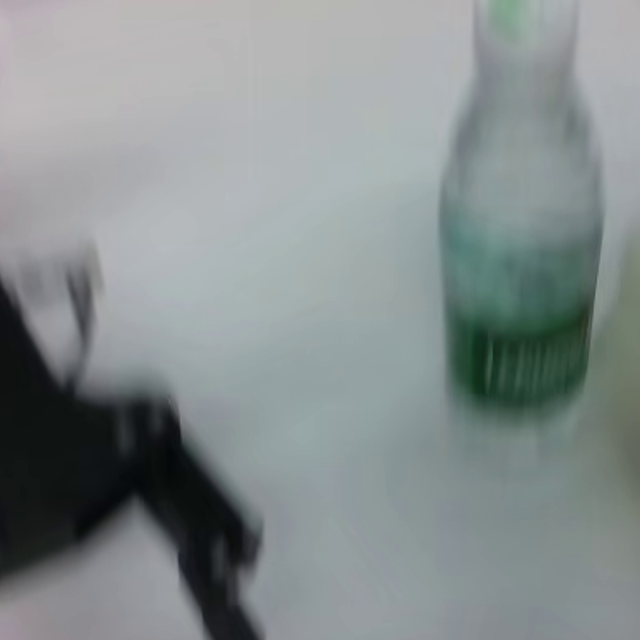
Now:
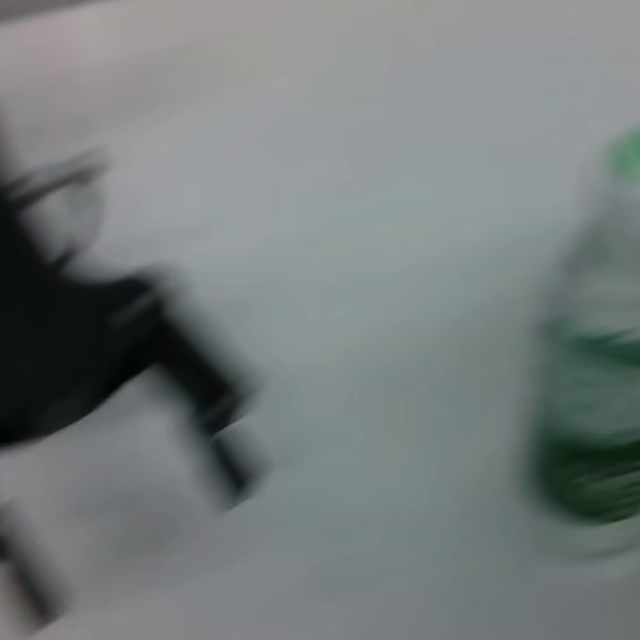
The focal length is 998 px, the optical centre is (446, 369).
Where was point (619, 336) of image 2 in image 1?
[515, 216]
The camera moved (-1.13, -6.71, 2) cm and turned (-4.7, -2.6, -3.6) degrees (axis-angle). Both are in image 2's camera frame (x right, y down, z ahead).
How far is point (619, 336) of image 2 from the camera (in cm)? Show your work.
Match in image 1: (515, 216)
Lens distortion: small
With the camera's turn undone = (515, 216) rotated by (4.7, 2.6, 3.6) degrees = (574, 136)
Shift in y = 136 − 336 = -200 px
Pixels from centre = 136 − 369 = -233 px
Depth = (focal length × move down − pixels from centre × move ahead) / shift = (998 × (-6.71) − (-233) × 2) / (-200) = (-6696.58 − (-466)) / (-200) = -6230.58 / (-200) = 31.2 cm
